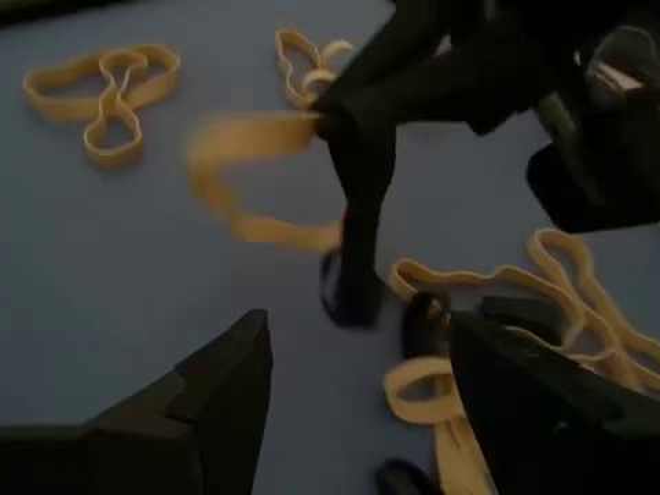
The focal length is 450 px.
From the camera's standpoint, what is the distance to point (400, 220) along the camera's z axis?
38.5 cm

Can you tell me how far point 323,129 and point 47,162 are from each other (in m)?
0.278

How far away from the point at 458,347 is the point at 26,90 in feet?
1.349

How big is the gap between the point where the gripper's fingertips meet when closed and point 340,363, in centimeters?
18.7

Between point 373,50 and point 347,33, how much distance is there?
1.520 feet

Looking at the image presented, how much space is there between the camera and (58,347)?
0.254 meters

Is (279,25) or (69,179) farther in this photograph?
(279,25)

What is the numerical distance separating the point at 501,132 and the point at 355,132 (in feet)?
1.335

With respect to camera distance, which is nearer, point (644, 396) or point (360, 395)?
point (644, 396)

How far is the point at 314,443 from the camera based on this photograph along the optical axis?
25.4 cm

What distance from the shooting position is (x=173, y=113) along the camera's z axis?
40.5 centimetres

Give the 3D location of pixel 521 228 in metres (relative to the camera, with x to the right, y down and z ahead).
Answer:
(0.177, -0.017, 0.413)

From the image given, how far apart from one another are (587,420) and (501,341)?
0.088ft

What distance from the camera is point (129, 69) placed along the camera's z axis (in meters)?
0.405

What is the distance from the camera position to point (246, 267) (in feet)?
1.044

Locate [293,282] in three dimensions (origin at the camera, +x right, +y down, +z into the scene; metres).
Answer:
(-0.026, 0.025, 0.320)

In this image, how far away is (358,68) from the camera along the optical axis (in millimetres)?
162

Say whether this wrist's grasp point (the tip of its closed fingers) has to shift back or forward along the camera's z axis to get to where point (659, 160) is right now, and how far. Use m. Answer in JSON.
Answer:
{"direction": "forward", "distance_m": 0.039}

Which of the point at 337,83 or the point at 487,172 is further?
the point at 487,172

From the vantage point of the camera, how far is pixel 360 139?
0.160 m

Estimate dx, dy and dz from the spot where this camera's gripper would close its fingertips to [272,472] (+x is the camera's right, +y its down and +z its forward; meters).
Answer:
(-0.039, 0.102, 0.129)

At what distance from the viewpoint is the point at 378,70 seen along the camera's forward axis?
16.2 centimetres

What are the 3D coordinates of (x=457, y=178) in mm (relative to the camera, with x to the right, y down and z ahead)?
(125, -68, 439)

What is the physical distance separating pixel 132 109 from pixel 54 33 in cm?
14.4

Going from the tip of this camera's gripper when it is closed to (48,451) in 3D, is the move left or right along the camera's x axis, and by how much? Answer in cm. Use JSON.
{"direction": "left", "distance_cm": 3.1}

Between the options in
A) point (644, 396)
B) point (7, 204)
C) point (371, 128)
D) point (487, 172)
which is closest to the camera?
point (644, 396)

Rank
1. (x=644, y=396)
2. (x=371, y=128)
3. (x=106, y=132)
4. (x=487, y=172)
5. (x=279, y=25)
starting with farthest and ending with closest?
1. (x=279, y=25)
2. (x=487, y=172)
3. (x=106, y=132)
4. (x=371, y=128)
5. (x=644, y=396)
